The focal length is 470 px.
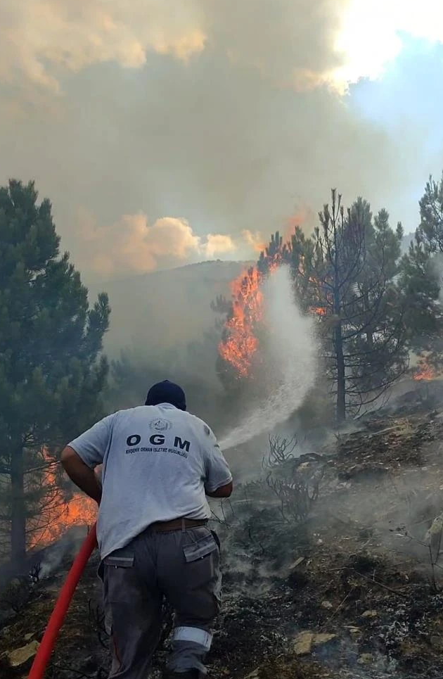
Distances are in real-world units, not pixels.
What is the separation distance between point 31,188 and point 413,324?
1193 cm

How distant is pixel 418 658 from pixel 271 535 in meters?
2.57

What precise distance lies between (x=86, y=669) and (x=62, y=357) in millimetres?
8824

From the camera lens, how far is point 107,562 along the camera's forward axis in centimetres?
225

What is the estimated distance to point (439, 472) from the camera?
5.63 m

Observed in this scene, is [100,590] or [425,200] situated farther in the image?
[425,200]

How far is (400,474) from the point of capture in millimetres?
5926

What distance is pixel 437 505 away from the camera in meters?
4.54

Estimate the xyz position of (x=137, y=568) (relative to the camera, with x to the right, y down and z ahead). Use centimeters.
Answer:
(-39, 107, 220)

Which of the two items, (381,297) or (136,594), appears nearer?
(136,594)

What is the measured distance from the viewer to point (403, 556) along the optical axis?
377cm

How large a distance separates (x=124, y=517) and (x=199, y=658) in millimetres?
752

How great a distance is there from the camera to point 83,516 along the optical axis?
1306 cm

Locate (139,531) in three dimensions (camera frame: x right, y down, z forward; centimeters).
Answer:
(-39, 90, 221)

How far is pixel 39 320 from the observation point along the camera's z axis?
10711 mm

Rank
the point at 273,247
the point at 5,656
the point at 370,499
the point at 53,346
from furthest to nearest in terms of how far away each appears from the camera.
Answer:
the point at 273,247 > the point at 53,346 > the point at 370,499 > the point at 5,656

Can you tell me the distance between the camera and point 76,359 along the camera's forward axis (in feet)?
36.9

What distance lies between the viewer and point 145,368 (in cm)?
2859

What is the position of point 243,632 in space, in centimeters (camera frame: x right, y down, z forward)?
(15, 202, 325)

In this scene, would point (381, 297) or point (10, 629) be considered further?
point (381, 297)

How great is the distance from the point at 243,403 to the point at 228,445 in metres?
4.09

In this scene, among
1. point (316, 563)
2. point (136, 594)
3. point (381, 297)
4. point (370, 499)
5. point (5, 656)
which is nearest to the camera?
point (136, 594)

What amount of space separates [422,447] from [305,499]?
248 centimetres
